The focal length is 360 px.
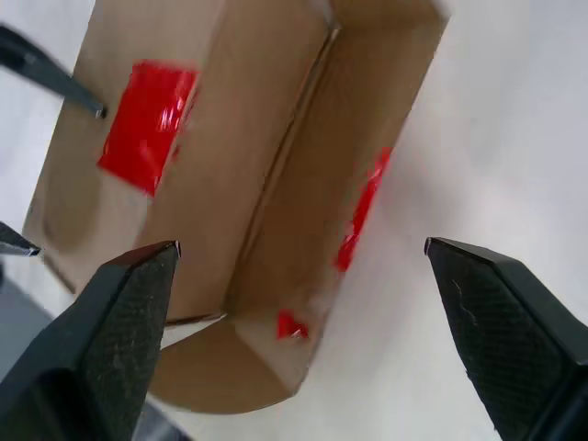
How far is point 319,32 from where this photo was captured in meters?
0.177

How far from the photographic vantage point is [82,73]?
0.575 feet

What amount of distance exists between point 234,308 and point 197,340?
0.087ft

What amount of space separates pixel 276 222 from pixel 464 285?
0.380 feet

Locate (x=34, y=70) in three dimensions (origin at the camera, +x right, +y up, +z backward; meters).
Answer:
(-0.113, 0.066, -0.159)

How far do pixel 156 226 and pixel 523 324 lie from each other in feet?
0.394

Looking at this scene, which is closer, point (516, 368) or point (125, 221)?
point (516, 368)

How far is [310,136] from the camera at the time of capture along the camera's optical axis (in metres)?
0.182

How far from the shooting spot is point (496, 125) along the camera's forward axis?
0.134 m

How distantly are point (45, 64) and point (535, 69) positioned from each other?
199mm

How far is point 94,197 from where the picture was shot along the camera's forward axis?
157 mm

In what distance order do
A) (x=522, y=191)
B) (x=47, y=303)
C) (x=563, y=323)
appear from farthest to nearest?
(x=47, y=303) > (x=522, y=191) > (x=563, y=323)

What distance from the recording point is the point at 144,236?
0.136m

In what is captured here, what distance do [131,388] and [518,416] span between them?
72 mm

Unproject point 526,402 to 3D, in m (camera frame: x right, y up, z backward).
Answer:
(0.042, -0.032, -0.063)

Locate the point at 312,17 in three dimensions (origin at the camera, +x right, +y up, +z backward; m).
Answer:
(0.011, 0.095, -0.169)

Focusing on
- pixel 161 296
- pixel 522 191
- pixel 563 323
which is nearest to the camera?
pixel 563 323

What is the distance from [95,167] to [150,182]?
0.138ft

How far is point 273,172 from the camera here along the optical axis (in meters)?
0.191

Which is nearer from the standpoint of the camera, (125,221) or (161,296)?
(161,296)

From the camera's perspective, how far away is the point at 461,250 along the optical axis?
0.279ft

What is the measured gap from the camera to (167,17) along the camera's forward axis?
0.142 meters
